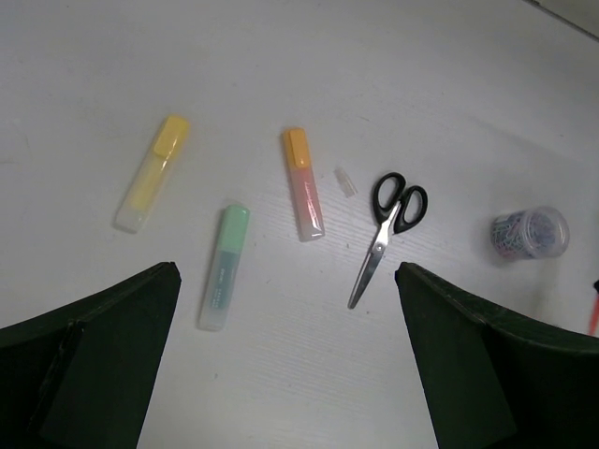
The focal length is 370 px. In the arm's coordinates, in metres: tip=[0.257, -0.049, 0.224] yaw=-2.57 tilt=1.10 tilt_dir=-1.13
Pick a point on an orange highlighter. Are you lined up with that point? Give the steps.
Orange highlighter: at (311, 226)
Where the gripper would land, going straight down: (240, 287)
Error right in the picture ≈ 0.068 m
Error up in the picture ≈ 0.061 m
Picture right, in the arm's axes = (cos(yaw), sin(yaw)) = (cos(-2.57), sin(-2.57)) = (-0.841, -0.541)
Picture up, in the arm's axes = (-sin(yaw), cos(yaw)) = (0.541, -0.841)
Move = error right × picture right + error up × picture up = 0.068 × (-0.841, -0.541) + 0.061 × (0.541, -0.841) = (-0.024, -0.088) m
Goal = tip + move = (0.257, -0.049) + (-0.024, -0.088) = (0.233, -0.137) m
Distance to move = √((-0.024)² + (-0.088)²) = 0.091 m
Lined up (within 0.02 m)? 0.091 ≥ 0.02, so no
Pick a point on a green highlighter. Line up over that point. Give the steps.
Green highlighter: at (236, 217)
Where the gripper would land, going straight down: (240, 287)
Error right in the picture ≈ -0.008 m
Error up in the picture ≈ 0.066 m
Picture right, in the arm's axes = (cos(yaw), sin(yaw)) = (cos(-2.57), sin(-2.57)) = (-0.841, -0.541)
Picture up, in the arm's axes = (-sin(yaw), cos(yaw)) = (0.541, -0.841)
Move = error right × picture right + error up × picture up = -0.008 × (-0.841, -0.541) + 0.066 × (0.541, -0.841) = (0.042, -0.051) m
Goal = tip + move = (0.257, -0.049) + (0.042, -0.051) = (0.299, -0.100) m
Distance to move = √(0.042² + (-0.051)²) = 0.066 m
Lined up to begin with (within 0.02 m)? 0.066 ≥ 0.02, so no
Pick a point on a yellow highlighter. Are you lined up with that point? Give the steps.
Yellow highlighter: at (136, 208)
Where the gripper would land, going straight down: (240, 287)
Error right in the picture ≈ -0.099 m
Error up in the picture ≈ 0.072 m
Picture right, in the arm's axes = (cos(yaw), sin(yaw)) = (cos(-2.57), sin(-2.57)) = (-0.841, -0.541)
Picture up, in the arm's axes = (-sin(yaw), cos(yaw)) = (0.541, -0.841)
Move = error right × picture right + error up × picture up = -0.099 × (-0.841, -0.541) + 0.072 × (0.541, -0.841) = (0.122, -0.007) m
Goal = tip + move = (0.257, -0.049) + (0.122, -0.007) = (0.379, -0.056) m
Distance to move = √(0.122² + (-0.007)²) = 0.122 m
Lined up (within 0.02 m)? 0.122 ≥ 0.02, so no
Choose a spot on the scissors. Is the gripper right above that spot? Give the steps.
Scissors: at (389, 214)
Where the gripper would land, going straight down: (240, 287)
Error right in the picture ≈ 0.159 m
Error up in the picture ≈ 0.079 m
Picture right, in the arm's axes = (cos(yaw), sin(yaw)) = (cos(-2.57), sin(-2.57)) = (-0.841, -0.541)
Picture up, in the arm's axes = (-sin(yaw), cos(yaw)) = (0.541, -0.841)
Move = error right × picture right + error up × picture up = 0.159 × (-0.841, -0.541) + 0.079 × (0.541, -0.841) = (-0.091, -0.152) m
Goal = tip + move = (0.257, -0.049) + (-0.091, -0.152) = (0.166, -0.201) m
Distance to move = √((-0.091)² + (-0.152)²) = 0.177 m
Lined up (within 0.02 m)? 0.177 ≥ 0.02, so no
